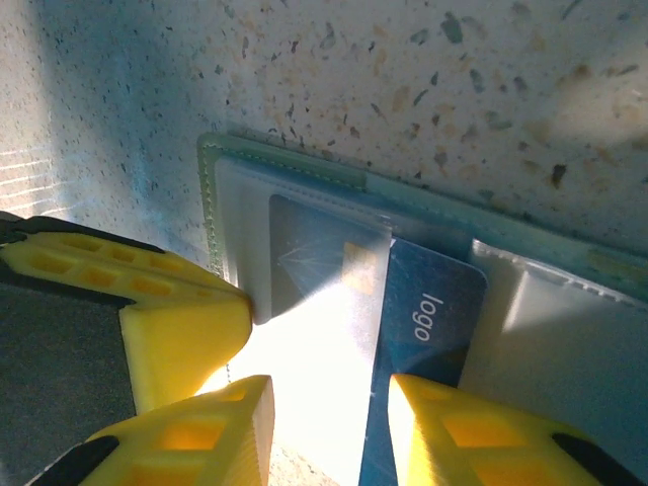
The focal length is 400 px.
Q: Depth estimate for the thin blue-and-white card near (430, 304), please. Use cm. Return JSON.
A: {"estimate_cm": 7.9}
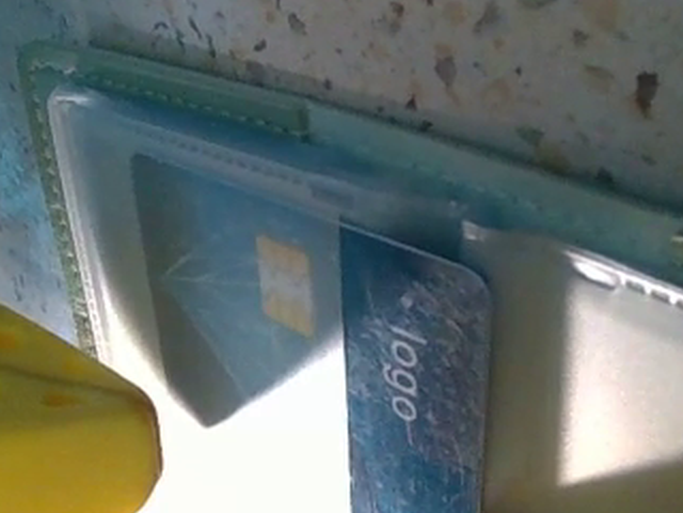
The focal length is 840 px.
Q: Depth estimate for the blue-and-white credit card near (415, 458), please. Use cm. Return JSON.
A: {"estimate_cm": 9.1}
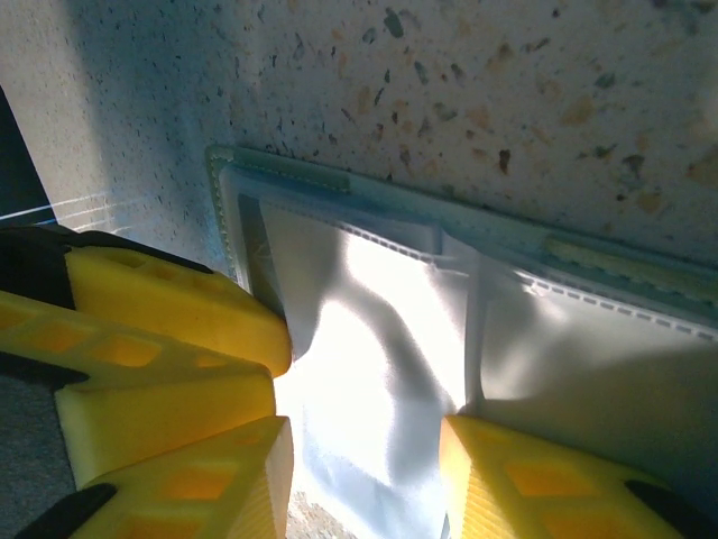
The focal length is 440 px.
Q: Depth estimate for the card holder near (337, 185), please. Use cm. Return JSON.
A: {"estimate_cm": 9.8}
